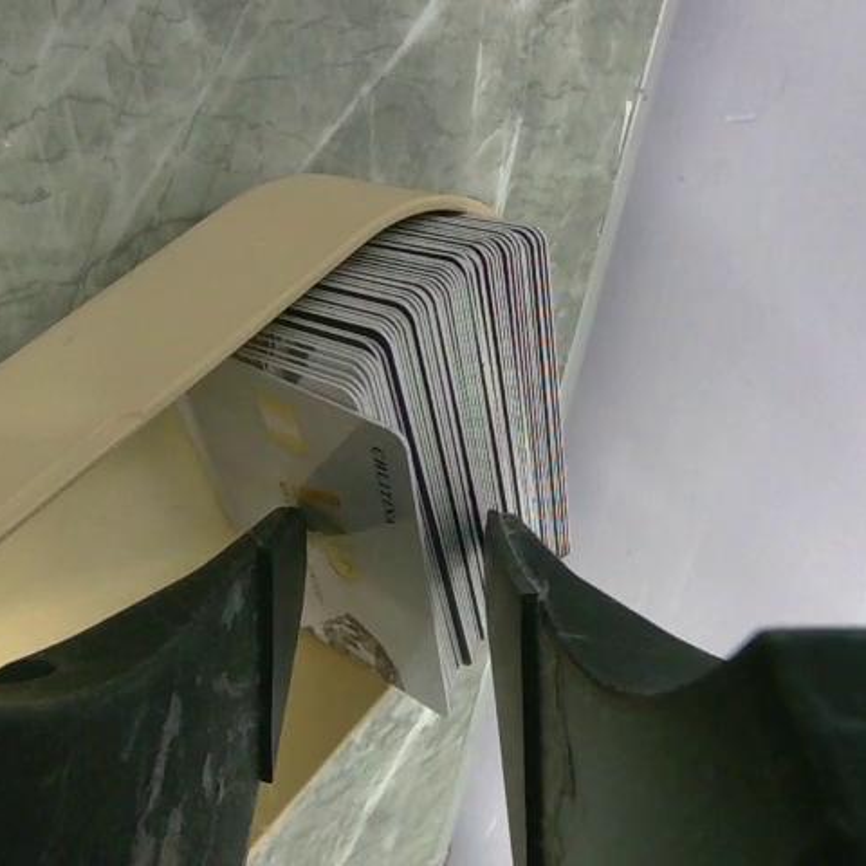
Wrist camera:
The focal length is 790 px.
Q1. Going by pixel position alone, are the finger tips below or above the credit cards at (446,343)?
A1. Below.

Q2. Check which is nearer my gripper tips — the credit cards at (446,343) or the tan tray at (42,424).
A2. The credit cards.

